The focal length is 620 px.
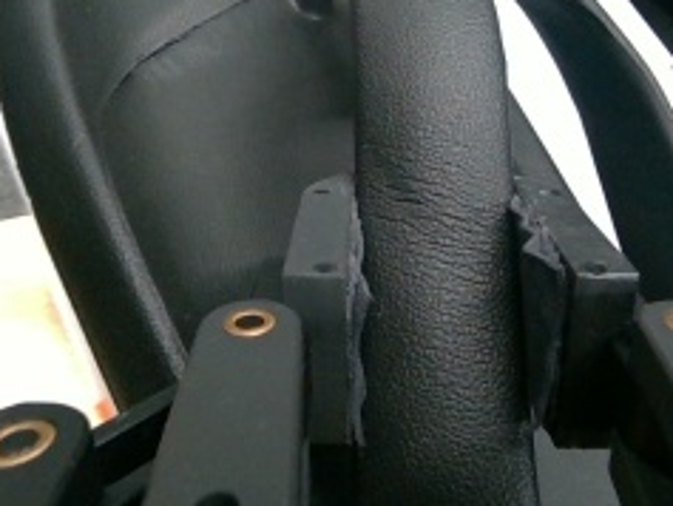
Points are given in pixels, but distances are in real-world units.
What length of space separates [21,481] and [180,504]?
16 millimetres

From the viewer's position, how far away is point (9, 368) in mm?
289

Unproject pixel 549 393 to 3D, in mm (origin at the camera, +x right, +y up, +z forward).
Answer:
(29, -19, 83)

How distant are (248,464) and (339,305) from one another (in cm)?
2.6

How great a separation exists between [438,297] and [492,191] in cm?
2.0

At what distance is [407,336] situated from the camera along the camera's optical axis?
0.090 metres

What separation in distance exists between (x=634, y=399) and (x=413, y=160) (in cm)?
4.7

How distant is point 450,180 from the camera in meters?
0.096

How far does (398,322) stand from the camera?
91 millimetres

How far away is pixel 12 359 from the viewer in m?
0.291

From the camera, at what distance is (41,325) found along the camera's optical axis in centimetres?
30.1

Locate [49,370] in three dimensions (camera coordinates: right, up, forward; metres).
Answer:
(-0.132, -0.054, 0.293)

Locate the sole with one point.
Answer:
(194, 135)

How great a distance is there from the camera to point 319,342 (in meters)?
0.077

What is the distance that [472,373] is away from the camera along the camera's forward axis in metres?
0.088
